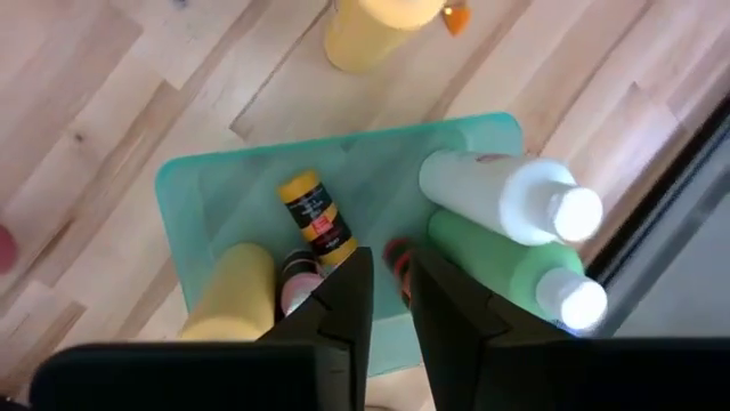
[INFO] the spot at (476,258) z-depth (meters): 0.248
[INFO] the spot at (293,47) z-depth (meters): 0.293
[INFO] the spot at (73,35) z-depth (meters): 0.262
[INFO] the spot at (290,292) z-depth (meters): 0.241
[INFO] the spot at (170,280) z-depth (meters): 0.305
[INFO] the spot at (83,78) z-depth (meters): 0.268
